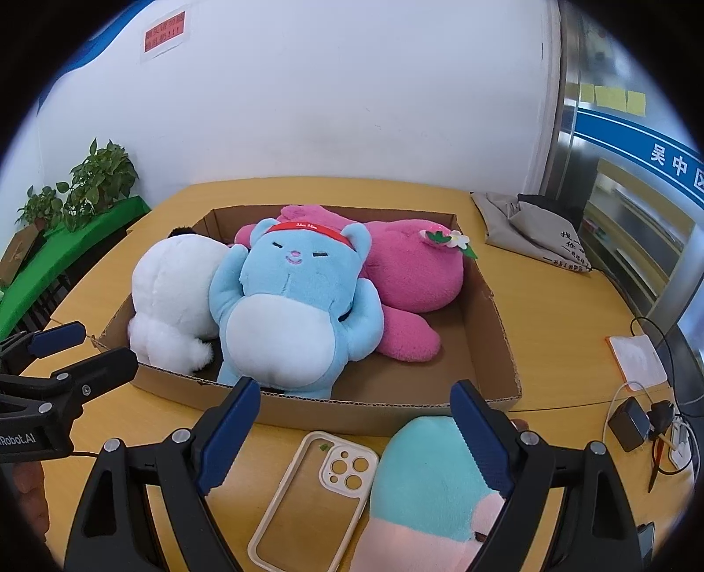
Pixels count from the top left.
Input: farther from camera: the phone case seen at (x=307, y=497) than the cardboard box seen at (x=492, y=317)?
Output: No.
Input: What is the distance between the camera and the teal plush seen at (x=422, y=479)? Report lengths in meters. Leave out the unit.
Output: 0.142
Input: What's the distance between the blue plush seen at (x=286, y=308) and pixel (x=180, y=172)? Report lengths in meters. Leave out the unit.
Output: 1.068
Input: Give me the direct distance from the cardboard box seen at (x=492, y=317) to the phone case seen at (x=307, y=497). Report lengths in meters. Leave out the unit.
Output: 0.258
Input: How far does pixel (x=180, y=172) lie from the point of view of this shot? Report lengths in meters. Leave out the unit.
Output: 0.856
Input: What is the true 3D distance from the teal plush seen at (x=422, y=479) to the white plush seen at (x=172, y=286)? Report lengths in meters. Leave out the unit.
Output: 0.281
